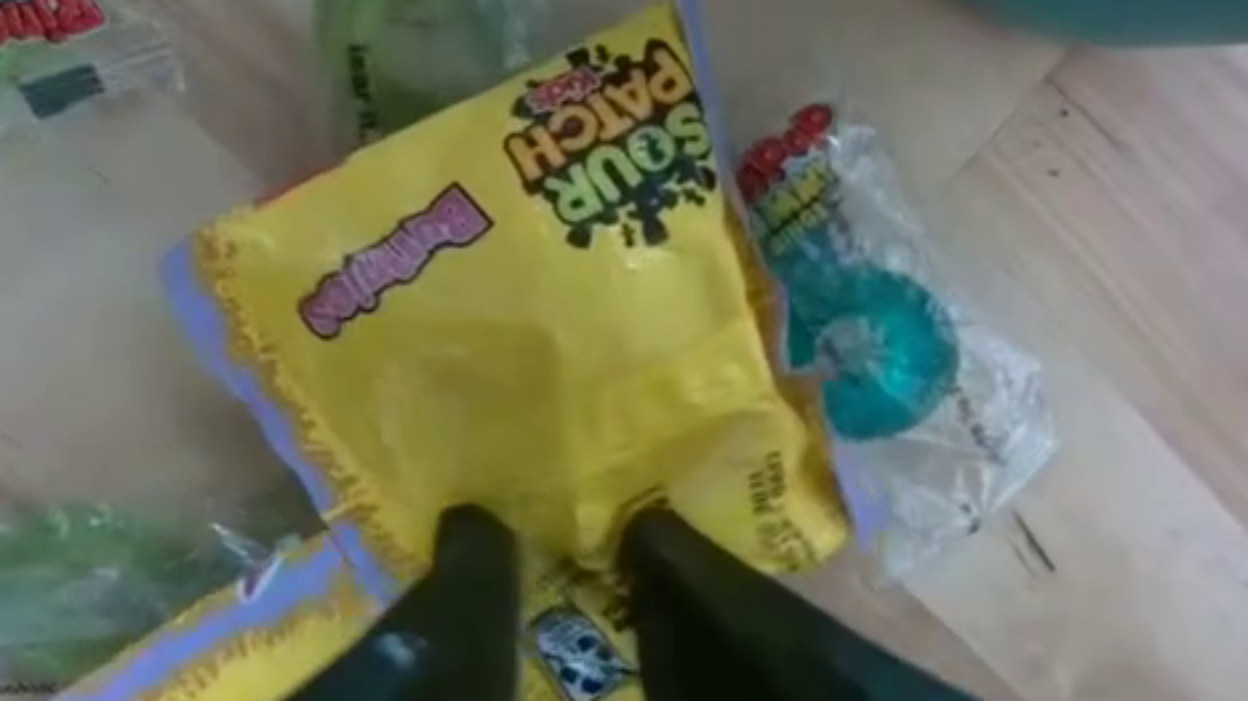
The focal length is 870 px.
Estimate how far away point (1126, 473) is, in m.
0.134
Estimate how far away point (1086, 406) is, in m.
0.131
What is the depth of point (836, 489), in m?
0.107
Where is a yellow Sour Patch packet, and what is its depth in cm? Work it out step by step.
Location: (470, 318)
Opposite edges: (310, 492), (756, 274)
Size in pixels = √((756 - 310)² + (492 - 274)²) = 496 px
True size ≈ 5.7 cm
Depth = focal length · true size / size in pixels = 870 · 5.7 / 496 = 10.0 cm
